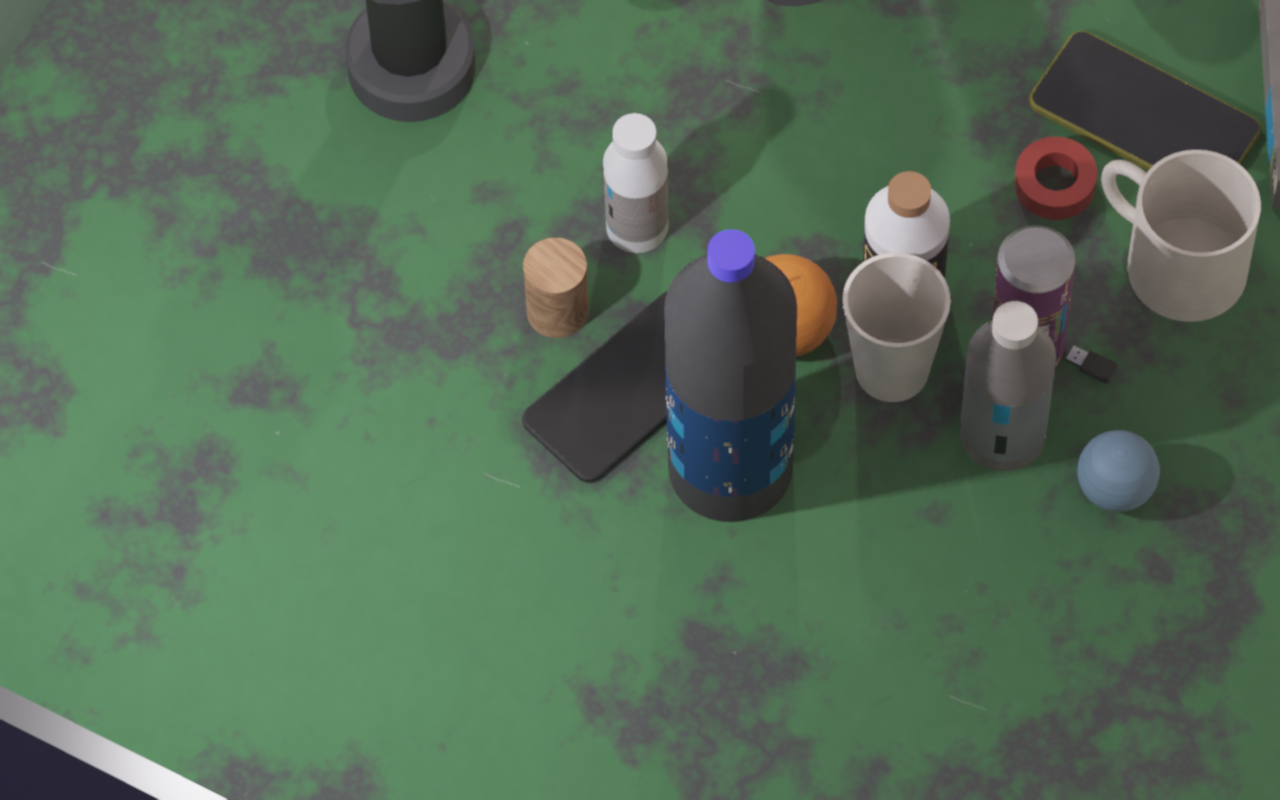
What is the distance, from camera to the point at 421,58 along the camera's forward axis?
3534 mm

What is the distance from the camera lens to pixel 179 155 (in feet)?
11.698

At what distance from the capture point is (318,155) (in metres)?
3.564

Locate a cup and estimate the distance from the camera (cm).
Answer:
(895, 323), 346.7 cm

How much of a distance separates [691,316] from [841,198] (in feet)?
1.191

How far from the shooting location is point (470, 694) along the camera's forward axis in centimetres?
336.4

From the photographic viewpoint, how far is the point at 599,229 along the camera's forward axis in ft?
11.587

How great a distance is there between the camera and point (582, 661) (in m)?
3.374

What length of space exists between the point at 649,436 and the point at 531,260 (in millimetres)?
150

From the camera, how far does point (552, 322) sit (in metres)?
3.471

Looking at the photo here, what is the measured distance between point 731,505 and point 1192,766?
36.5 centimetres

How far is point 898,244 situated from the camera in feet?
11.188

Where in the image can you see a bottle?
(636, 186)

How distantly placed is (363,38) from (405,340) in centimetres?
23.7

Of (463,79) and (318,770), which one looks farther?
(463,79)

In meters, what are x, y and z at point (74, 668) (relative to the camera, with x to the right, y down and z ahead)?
(-0.390, 0.185, 3.377)

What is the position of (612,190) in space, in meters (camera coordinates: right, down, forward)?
(-0.019, -0.148, 3.457)
